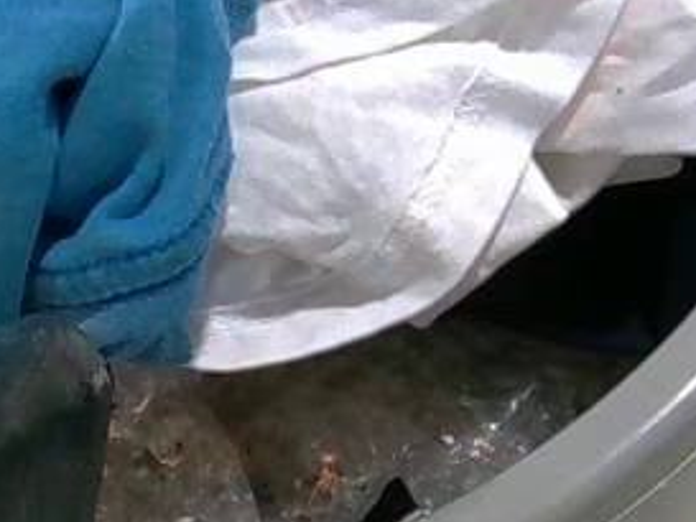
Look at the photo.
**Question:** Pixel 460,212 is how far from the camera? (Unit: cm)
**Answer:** About 19cm

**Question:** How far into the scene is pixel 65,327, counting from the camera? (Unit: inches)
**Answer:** About 4in

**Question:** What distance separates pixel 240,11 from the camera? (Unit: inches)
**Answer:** About 7in

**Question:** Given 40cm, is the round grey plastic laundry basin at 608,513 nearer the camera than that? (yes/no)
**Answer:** Yes

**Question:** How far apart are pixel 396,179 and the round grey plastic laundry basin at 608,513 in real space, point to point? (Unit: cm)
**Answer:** About 7cm

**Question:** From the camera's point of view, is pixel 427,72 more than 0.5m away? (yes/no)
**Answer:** No

